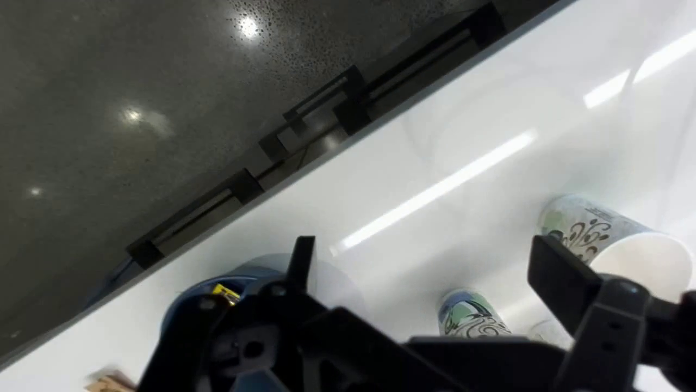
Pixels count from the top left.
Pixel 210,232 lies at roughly 43.2 cm from the camera.
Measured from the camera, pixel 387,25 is 112.1 cm away.
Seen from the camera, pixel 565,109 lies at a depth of 37.3 cm.
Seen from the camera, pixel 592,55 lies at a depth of 35.5 cm.
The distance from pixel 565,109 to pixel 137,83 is 119.7 cm.
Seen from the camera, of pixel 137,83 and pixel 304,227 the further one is pixel 137,83.
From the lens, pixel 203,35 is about 113.9 cm away.
